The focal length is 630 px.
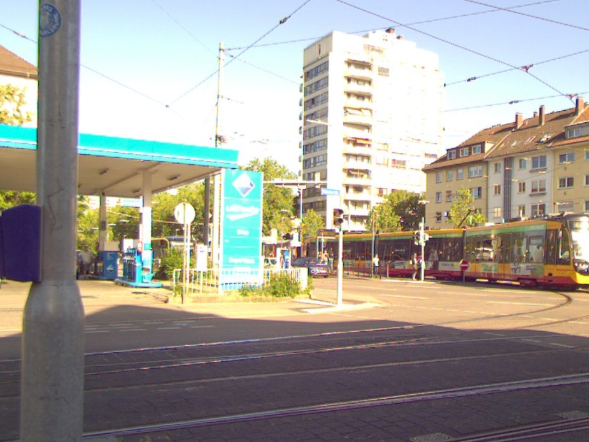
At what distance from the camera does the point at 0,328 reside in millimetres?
11832

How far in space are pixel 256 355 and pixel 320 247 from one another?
151 feet

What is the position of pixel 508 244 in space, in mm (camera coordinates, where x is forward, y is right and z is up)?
(32441, 11269, -1175)

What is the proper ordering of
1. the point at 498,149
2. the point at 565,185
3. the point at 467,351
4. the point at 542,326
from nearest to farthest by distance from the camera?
the point at 467,351
the point at 542,326
the point at 565,185
the point at 498,149

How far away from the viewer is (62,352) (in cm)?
839

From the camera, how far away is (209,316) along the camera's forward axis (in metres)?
14.4

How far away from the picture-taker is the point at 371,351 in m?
8.48

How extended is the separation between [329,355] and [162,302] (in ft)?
30.9

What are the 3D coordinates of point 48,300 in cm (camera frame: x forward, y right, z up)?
(1697, -653, -207)

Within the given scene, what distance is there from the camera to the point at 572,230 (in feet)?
91.2

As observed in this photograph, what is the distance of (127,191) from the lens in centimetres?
3778

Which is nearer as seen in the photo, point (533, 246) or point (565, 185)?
point (533, 246)

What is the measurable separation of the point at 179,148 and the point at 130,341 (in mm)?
14787

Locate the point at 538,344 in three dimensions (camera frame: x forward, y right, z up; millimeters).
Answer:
(9464, 3784, -1849)

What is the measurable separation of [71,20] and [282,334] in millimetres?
8859

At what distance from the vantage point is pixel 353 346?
9007 mm

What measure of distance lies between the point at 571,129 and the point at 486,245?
41.8m

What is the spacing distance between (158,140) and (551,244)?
59.1ft

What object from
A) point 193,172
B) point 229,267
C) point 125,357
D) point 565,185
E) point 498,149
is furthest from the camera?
point 498,149

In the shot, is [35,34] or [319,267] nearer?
[35,34]

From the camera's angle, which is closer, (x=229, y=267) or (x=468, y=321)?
(x=468, y=321)

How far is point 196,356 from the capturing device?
27.1ft

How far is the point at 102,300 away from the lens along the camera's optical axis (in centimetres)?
1687
